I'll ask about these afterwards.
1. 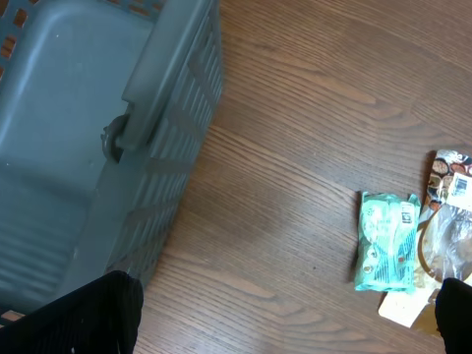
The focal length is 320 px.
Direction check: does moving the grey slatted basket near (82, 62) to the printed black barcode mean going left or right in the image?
Right.

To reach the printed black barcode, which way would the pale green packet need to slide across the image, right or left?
Right.

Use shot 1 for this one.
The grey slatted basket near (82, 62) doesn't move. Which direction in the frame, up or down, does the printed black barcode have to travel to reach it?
Up.

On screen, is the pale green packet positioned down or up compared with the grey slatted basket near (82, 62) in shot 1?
Down.

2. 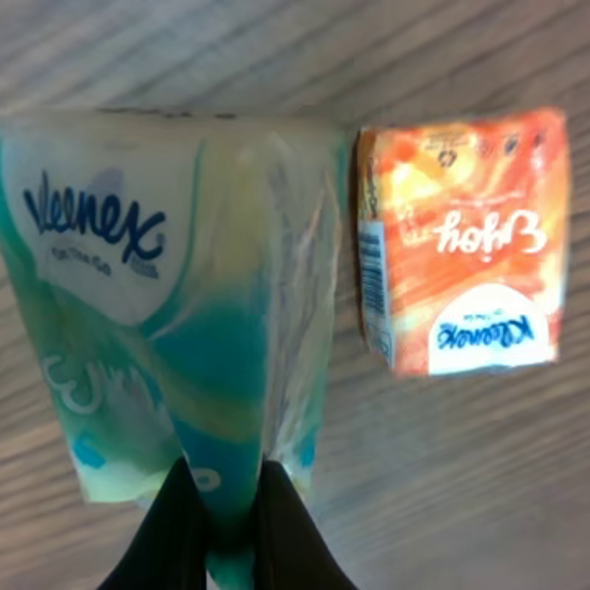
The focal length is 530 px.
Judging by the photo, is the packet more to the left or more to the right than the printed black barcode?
Right.

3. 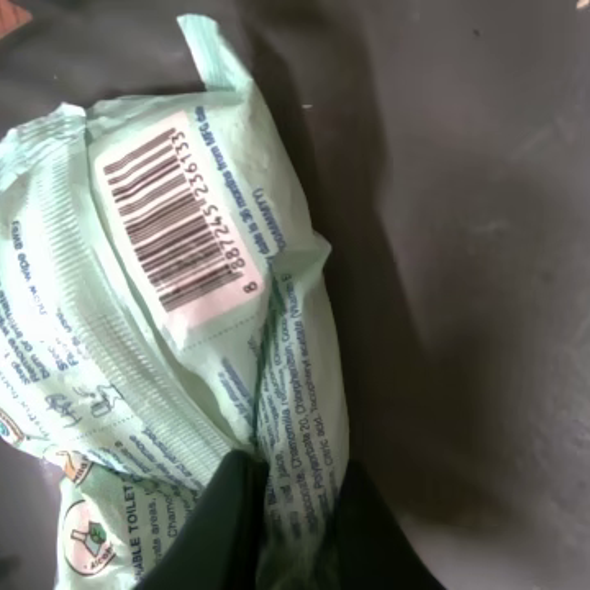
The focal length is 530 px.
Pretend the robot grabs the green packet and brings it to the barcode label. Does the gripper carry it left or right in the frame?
Right.

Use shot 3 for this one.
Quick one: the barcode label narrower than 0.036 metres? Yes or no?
Yes.

